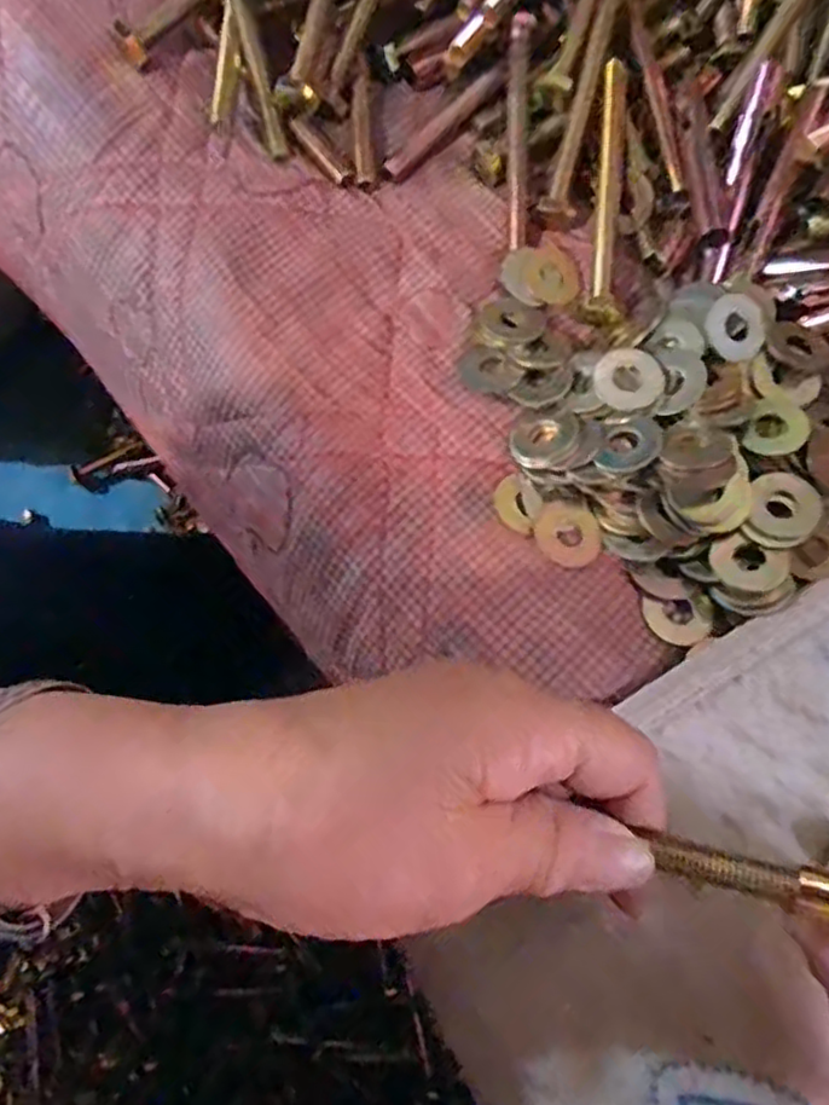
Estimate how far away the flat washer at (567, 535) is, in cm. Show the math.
Endpoints: (533, 535), (601, 535)
Actual span ~ 2.4 cm
Apparent span = 601 - 533 = 68 px
Focal length ~ 770 px
Depth = focal length * actual span / apparent span = 770 * 2.4 / 68 = 27.2 cm
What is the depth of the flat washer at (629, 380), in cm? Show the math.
Endpoints: (592, 381), (666, 381)
Actual span ~ 2.7 cm
Apparent span = 666 - 592 = 74 px
Depth = focal length * actual span / apparent span = 770 * 2.7 / 74 = 28.1 cm
